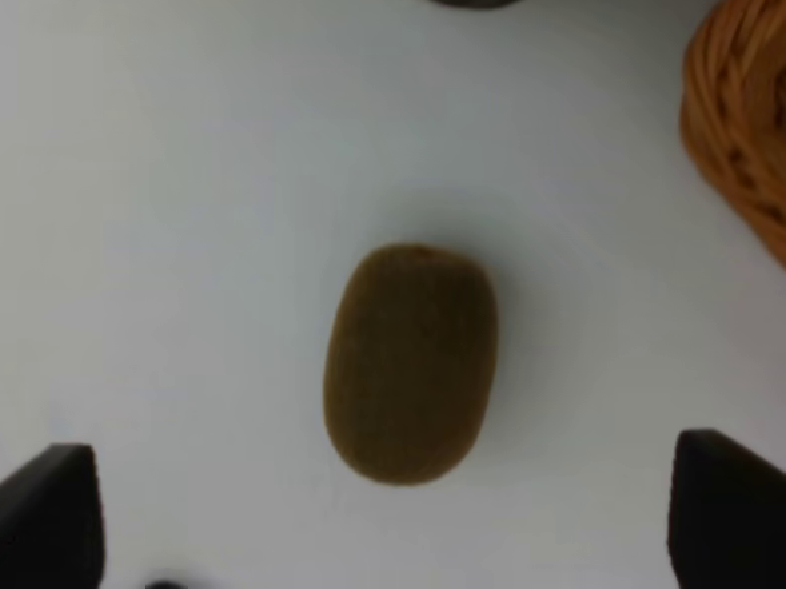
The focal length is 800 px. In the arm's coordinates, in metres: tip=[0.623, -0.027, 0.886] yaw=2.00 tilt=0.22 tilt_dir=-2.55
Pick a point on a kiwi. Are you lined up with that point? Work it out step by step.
Kiwi: at (410, 363)
Where the gripper would land: (385, 304)
Gap right in the image ~ 0.007 m
Gap up in the image ~ -0.018 m
Image right, in the arm's axes = (cos(yaw), sin(yaw)) = (cos(2.00), sin(2.00)) = (-0.416, 0.909)
Image up, in the arm's axes = (-sin(yaw), cos(yaw)) = (-0.909, -0.416)
Move = gap right * image right + gap up * image up = 0.007 * (-0.416, 0.909) + (-0.018) * (-0.909, -0.416) = (0.013, 0.014) m
New position = tip + move = (0.623, -0.027) + (0.013, 0.014) = (0.636, -0.013) m
Distance to move = sqrt(0.013**2 + 0.014**2) = 0.019 m
Lined up (within 0.02 m)? 0.019 < 0.02, so yes
